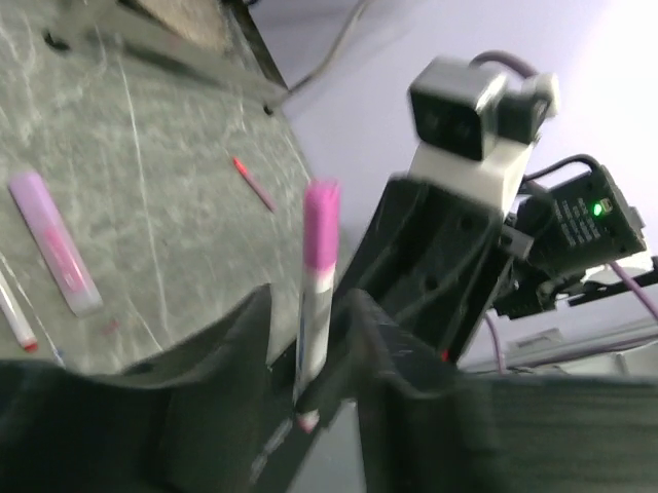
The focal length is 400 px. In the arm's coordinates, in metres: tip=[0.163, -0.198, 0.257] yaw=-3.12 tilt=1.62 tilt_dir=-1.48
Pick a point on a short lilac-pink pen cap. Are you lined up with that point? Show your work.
Short lilac-pink pen cap: pixel (323, 194)
Going straight down, the gripper lands at: (311, 296)
Error right in the image ~ -0.029 m (measured parallel to the ground, though from here the point appears right of the landing spot)
Error up in the image ~ 0.012 m
Image right, in the arm's axes = (cos(yaw), sin(yaw)) = (cos(-3.12), sin(-3.12)) = (-1.000, -0.022)
Image up, in the arm's axes = (-sin(yaw), cos(yaw)) = (0.022, -1.000)
Move = error right * image right + error up * image up = -0.029 * (-1.000, -0.022) + 0.012 * (0.022, -1.000) = (0.029, -0.011) m
New position = tip + move = (0.163, -0.198) + (0.029, -0.011) = (0.192, -0.209) m
Distance to move = sqrt(0.029**2 + (-0.011)**2) = 0.031 m
Lined up (within 0.02 m)? 0.031 >= 0.02, so no
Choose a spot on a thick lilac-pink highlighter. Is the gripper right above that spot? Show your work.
Thick lilac-pink highlighter: pixel (28, 189)
Going straight down, the gripper lands at: (311, 296)
Error right in the image ~ -0.071 m
Error up in the image ~ 0.154 m
Image right, in the arm's axes = (cos(yaw), sin(yaw)) = (cos(-3.12), sin(-3.12)) = (-1.000, -0.022)
Image up, in the arm's axes = (-sin(yaw), cos(yaw)) = (0.022, -1.000)
Move = error right * image right + error up * image up = -0.071 * (-1.000, -0.022) + 0.154 * (0.022, -1.000) = (0.074, -0.152) m
New position = tip + move = (0.163, -0.198) + (0.074, -0.152) = (0.237, -0.350) m
Distance to move = sqrt(0.074**2 + (-0.152)**2) = 0.169 m
Lined up (within 0.02 m)? 0.169 >= 0.02, so no
